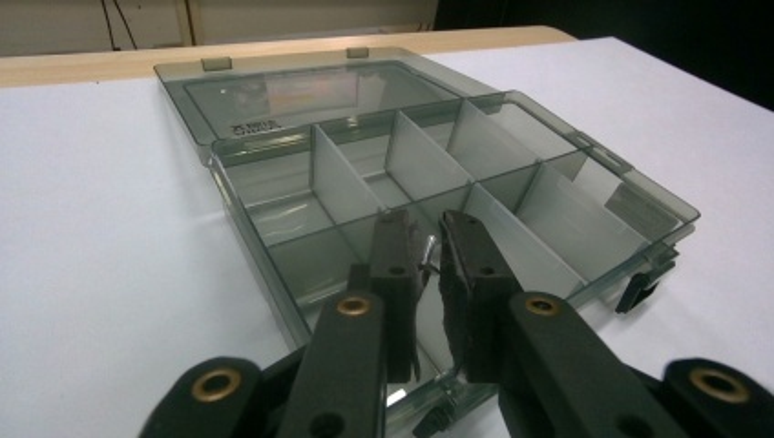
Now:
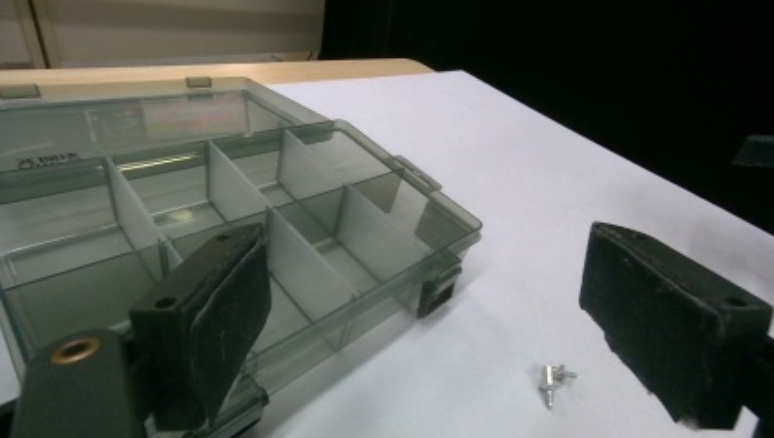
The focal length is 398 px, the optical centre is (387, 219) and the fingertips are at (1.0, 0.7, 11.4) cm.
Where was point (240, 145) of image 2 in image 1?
[425, 115]
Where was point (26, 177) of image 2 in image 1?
[249, 142]
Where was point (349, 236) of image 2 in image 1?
[534, 216]
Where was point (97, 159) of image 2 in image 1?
[305, 126]
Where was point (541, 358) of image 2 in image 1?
[768, 375]
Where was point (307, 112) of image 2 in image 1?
[472, 83]
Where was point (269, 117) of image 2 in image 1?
[428, 88]
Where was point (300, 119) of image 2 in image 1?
[462, 90]
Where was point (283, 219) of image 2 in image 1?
[489, 195]
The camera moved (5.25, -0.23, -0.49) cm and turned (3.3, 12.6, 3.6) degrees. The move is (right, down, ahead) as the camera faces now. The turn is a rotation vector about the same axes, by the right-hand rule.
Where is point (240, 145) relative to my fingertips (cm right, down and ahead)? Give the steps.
In image 1: (425, 115)
Lens distortion: small
Corrected for the turn = (425, 115) rotated by (-3.3, -12.6, -3.6) degrees = (331, 139)
Parallax in x = 331 - 240 = 91 px
Pixels from centre = 331 - 387 = -56 px
Depth = (focal length * move right - pixels from centre * move ahead) / parallax = (398 * 5.25 - (-56) * (-0.49)) / 91 = (2089.5 - 27.44) / 91 = 2062.06 / 91 = 22.7 cm
Right of the camera = (x - centre x) * depth / focal length = (240 - 387) * 22.7 / 398 = -8.4 cm
Down from the camera = (y - centre y) * depth / focal length = (145 - 219) * 22.7 / 398 = -4.2 cm
From the fingertips = (right, down, depth) - fingertips = (-8.4, -4.2, 22.7) - (1.0, 0.7, 11.4) = (-9.4, -4.9, 11.3) cm
If I closed now, would that point be between the fingertips? no
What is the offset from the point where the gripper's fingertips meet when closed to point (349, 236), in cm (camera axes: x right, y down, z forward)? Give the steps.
In image 1: (534, 216)
Lens distortion: small
Corrected for the turn = (534, 216) rotated by (-3.3, -12.6, -3.6) degrees = (441, 232)
Parallax in x = 441 - 349 = 92 px
Pixels from centre = 441 - 387 = 54 px
Depth = (focal length * move right - pixels from centre * move ahead) / parallax = (398 * 5.25 - 54 * (-0.49)) / 92 = (2089.5 - (-26.46)) / 92 = 2115.96 / 92 = 23.0 cm
Right of the camera = (x - centre x) * depth / focal length = (349 - 387) * 23.0 / 398 = -2.2 cm
Down from the camera = (y - centre y) * depth / focal length = (236 - 219) * 23.0 / 398 = 1.0 cm
From the fingertips = (right, down, depth) - fingertips = (-2.2, 1.0, 23.0) - (1.0, 0.7, 11.4) = (-3.2, 0.3, 11.6) cm
If I closed now, would that point be between the fingertips? no
